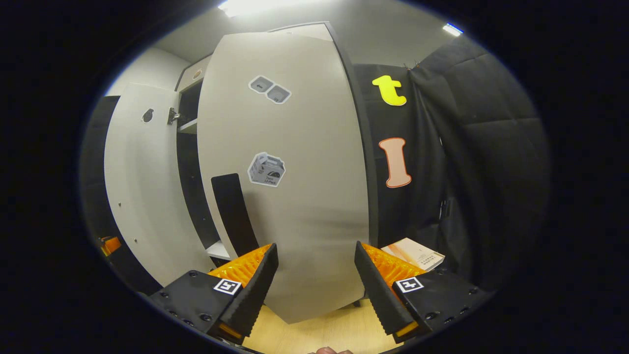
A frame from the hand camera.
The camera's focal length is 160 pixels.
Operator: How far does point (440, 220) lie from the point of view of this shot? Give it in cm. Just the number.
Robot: 70.4
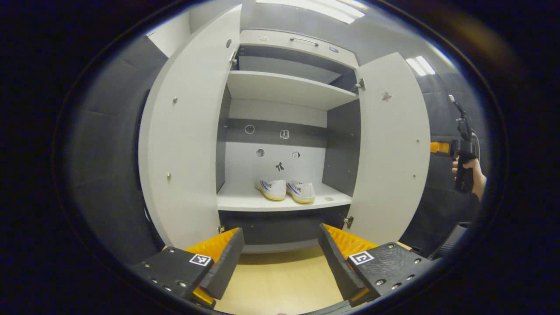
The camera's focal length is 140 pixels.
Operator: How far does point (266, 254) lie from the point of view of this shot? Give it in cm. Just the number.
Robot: 55.9
